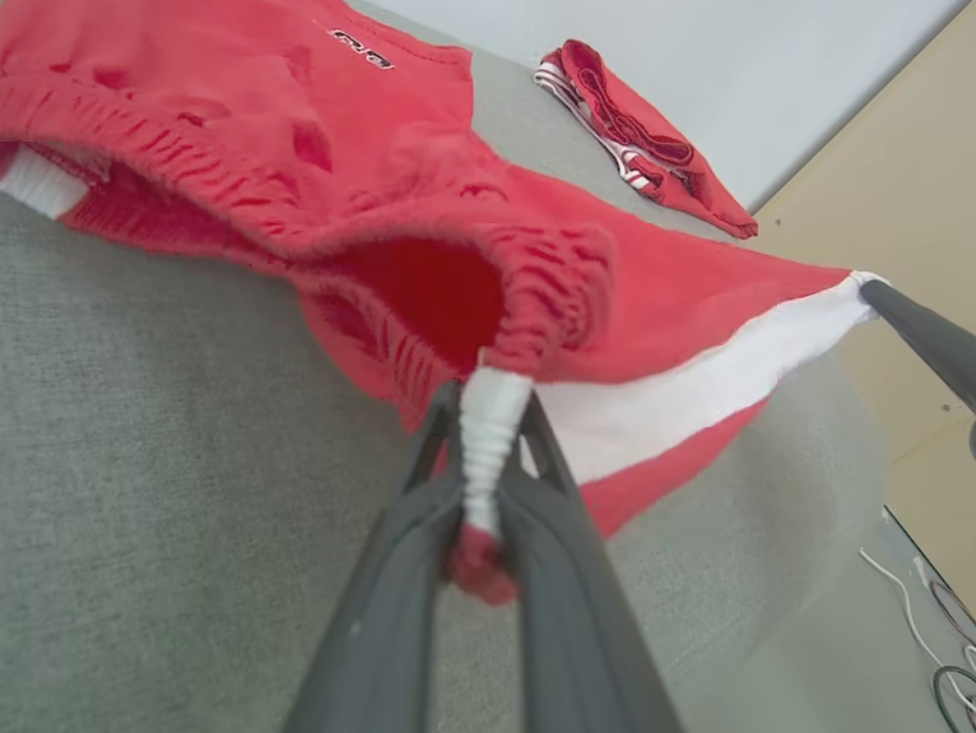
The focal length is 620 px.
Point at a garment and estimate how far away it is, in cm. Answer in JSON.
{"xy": [667, 168], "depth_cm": 49.4}
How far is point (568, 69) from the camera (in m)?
0.535
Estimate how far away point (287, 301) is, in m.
0.200
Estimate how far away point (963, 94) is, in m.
1.071
